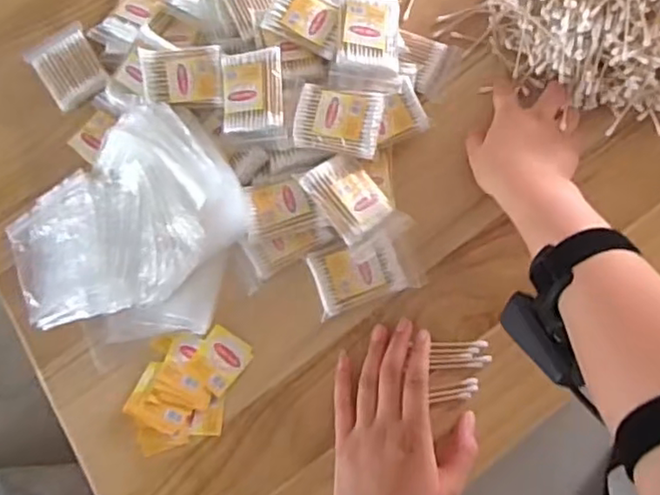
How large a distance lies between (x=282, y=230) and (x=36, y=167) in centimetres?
26.0

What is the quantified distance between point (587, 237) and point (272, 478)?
12.30 inches

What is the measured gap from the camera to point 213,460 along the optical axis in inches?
21.25

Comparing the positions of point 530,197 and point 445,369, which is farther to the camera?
point 445,369

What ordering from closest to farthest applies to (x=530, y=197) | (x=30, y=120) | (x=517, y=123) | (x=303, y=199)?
1. (x=530, y=197)
2. (x=517, y=123)
3. (x=303, y=199)
4. (x=30, y=120)

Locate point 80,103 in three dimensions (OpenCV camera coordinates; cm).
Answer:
(-24.6, -14.6, 62.7)

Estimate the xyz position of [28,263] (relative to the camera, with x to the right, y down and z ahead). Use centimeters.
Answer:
(-27.3, 1.0, 60.2)

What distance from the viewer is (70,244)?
1.899ft

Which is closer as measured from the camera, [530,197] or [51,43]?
[530,197]

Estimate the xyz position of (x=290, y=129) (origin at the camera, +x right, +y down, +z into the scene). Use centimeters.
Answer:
(-3.5, -10.6, 54.8)

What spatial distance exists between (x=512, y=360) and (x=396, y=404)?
0.332 ft

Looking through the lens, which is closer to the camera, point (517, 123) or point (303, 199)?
point (517, 123)

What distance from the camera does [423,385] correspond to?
0.49 metres

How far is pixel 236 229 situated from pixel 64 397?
0.670 feet

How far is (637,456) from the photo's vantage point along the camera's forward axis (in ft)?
1.08

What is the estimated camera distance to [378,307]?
1.774 ft

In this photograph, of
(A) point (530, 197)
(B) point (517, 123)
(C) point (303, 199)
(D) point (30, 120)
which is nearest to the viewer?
(A) point (530, 197)

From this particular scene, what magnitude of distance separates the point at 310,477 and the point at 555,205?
0.943 ft

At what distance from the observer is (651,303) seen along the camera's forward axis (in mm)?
339

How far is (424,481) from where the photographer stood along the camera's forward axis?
0.47 metres

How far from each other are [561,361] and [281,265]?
251mm

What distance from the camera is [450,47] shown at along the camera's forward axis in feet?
1.92

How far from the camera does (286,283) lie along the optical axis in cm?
55.7
